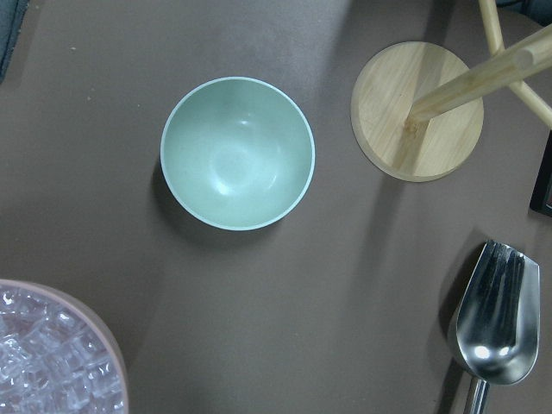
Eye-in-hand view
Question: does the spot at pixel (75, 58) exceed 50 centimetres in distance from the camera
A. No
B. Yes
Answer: A

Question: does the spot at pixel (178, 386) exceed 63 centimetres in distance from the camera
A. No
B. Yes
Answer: A

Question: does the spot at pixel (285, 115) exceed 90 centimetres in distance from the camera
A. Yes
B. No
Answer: B

